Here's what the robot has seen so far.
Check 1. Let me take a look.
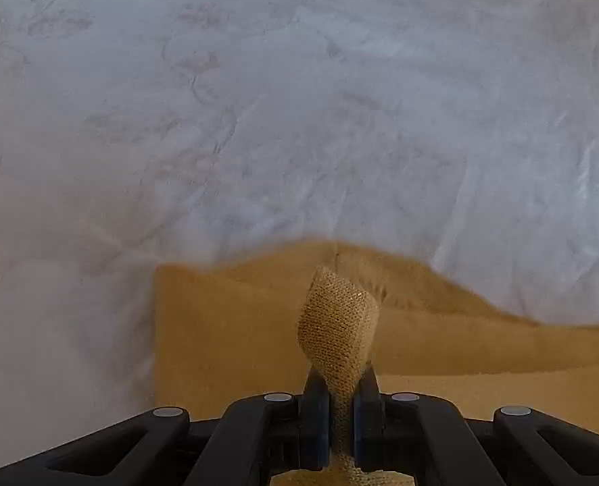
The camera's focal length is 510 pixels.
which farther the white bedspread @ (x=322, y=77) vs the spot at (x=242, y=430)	the white bedspread @ (x=322, y=77)
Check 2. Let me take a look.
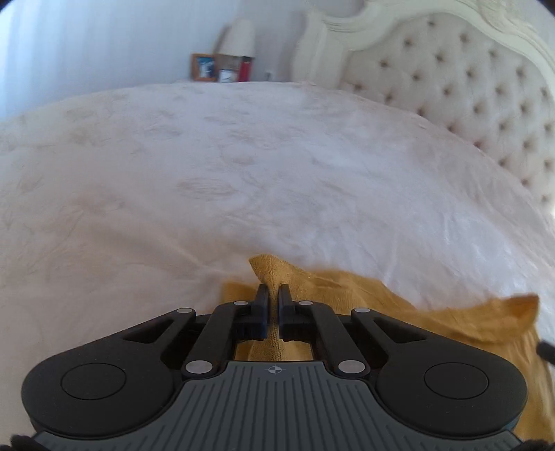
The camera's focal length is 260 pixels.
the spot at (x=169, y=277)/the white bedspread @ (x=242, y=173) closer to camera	the spot at (x=169, y=277)
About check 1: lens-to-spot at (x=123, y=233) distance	9.3 inches
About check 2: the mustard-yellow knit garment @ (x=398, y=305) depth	7.2 inches
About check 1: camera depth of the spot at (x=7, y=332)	7.4 inches
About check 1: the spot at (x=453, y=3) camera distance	24.9 inches
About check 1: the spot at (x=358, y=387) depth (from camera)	4.7 inches
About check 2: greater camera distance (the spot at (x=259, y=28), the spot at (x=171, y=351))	the spot at (x=259, y=28)
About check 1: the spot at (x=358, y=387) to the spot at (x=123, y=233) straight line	6.2 inches
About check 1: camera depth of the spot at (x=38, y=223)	9.0 inches
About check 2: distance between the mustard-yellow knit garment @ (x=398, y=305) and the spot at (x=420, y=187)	15.0 inches
